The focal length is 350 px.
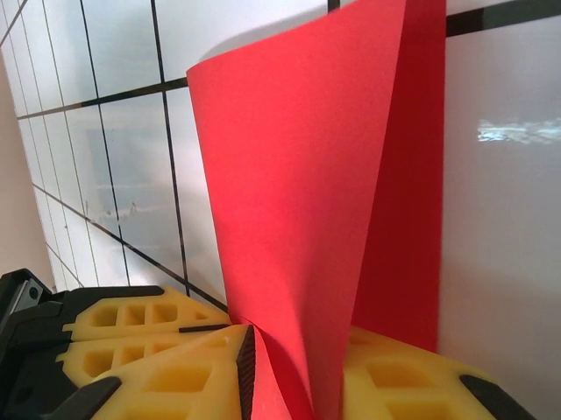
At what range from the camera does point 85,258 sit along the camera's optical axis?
36.7cm

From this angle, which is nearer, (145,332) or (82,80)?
(145,332)

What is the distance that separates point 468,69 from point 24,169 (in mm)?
676

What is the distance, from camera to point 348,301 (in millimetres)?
77

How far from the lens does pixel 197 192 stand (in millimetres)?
156

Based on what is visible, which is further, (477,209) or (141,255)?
(141,255)

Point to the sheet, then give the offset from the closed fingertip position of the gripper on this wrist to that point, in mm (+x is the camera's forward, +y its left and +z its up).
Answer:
(298, 175), offset (-7, -2, 44)

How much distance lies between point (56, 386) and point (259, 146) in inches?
4.23

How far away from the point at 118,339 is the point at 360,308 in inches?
3.81

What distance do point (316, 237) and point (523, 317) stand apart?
4.5cm

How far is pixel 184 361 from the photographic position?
0.230ft

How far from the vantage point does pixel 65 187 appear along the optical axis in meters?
0.370

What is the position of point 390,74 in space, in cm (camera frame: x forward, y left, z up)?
(6.4, -2.0, 2.6)

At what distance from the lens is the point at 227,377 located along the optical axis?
6.5 cm

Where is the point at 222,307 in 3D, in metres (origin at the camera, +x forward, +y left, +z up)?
(0.162, 0.027, -0.044)

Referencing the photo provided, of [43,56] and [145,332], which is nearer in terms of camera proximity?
[145,332]

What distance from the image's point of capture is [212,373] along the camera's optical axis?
0.066m

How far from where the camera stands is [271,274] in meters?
0.103
